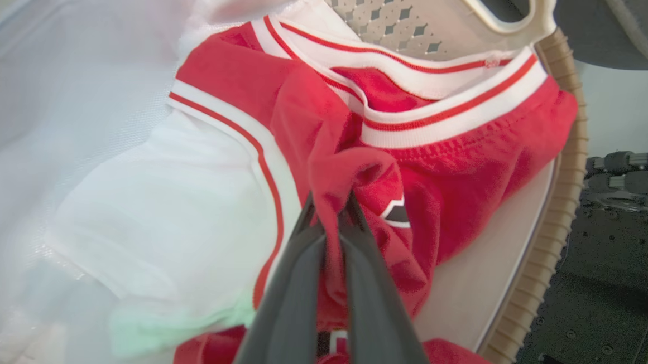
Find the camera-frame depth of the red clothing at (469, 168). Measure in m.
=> 0.114 metres
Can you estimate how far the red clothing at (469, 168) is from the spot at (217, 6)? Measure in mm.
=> 168 millimetres
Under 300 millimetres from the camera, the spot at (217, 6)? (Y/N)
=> Y
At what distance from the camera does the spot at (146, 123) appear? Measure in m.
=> 0.161 metres
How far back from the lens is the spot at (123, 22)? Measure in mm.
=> 130 millimetres
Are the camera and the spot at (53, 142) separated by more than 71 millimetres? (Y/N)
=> Y
